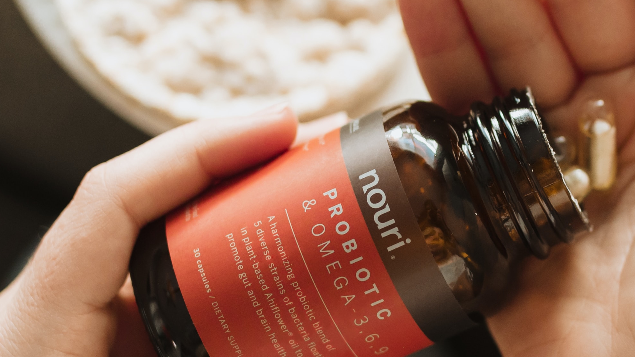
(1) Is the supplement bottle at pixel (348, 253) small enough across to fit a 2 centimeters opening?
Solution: No.
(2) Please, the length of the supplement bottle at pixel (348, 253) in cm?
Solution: 8.9
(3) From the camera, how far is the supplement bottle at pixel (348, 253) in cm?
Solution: 25.3
